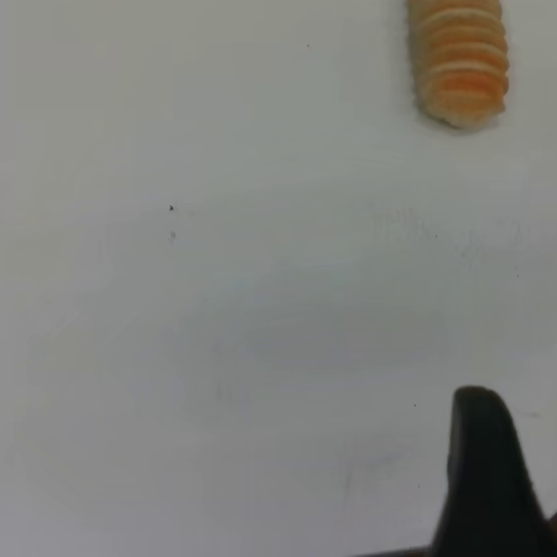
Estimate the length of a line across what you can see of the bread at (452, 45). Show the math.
Physical size ≈ 6.9 cm
Opposite edges: (408, 48), (506, 42)
Size in the image = √((506 − 408)² + (48 − 42)²) = 98 px
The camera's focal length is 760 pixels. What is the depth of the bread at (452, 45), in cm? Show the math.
Depth = focal length × physical size ÷ size in the image = 760 × 6.9 ÷ 98 = 53.5 cm
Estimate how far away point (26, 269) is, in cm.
48.4
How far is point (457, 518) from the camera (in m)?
0.089
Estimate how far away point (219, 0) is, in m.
0.584
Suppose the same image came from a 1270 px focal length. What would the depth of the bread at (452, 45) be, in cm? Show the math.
Depth = focal length × physical size ÷ size in the image = 1270 × 6.9 ÷ 98 = 89.4 cm
